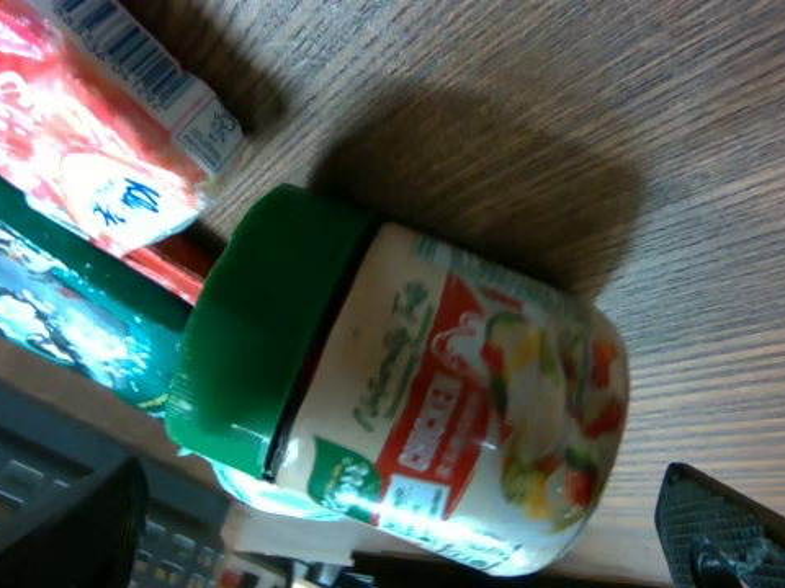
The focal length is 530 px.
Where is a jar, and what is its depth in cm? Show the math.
Location: (401, 381)
Endpoints: (199, 301), (611, 465)
Apparent size = √((611 − 199)² + (465 − 301)²) = 443 px
Actual size ≈ 8.7 cm
Distance = focal length × actual size ÷ apparent size = 530 × 8.7 ÷ 443 = 10.4 cm
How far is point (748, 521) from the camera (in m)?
0.071
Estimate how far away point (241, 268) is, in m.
0.101
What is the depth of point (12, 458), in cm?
41.4
